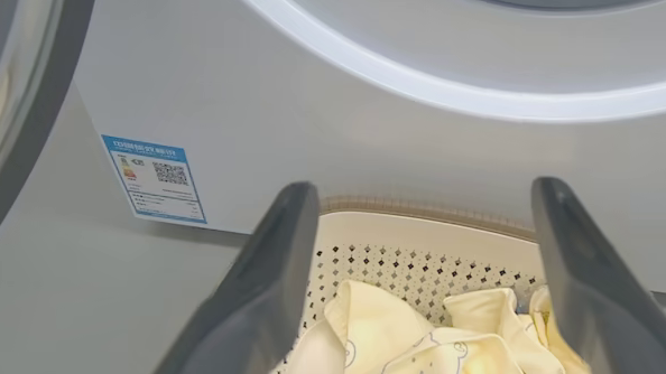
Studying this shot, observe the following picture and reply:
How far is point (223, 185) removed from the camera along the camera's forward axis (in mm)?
462

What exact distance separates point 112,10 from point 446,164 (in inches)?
9.33

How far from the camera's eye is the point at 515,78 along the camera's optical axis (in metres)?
0.34

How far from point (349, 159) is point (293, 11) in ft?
0.38

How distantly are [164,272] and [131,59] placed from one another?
0.23m

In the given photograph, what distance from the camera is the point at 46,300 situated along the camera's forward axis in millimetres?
530

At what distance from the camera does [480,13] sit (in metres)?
0.31

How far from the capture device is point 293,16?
33.0 cm

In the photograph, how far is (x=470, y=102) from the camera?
0.35 m

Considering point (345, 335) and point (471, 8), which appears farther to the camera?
point (345, 335)

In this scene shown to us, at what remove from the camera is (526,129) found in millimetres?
352

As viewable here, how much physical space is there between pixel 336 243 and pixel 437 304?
0.331ft

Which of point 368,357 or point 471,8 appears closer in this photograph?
point 471,8

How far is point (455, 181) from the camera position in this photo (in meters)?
0.41

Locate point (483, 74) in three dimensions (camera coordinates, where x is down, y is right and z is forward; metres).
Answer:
(-0.072, 0.097, 0.342)

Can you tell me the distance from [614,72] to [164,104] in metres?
0.30

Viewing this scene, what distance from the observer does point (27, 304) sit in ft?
1.74

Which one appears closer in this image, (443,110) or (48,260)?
(443,110)

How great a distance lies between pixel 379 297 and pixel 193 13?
255 millimetres

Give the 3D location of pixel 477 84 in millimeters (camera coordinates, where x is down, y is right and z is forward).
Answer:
(-66, 94, 348)

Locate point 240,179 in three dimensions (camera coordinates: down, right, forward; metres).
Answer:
(-0.007, -0.071, 0.449)
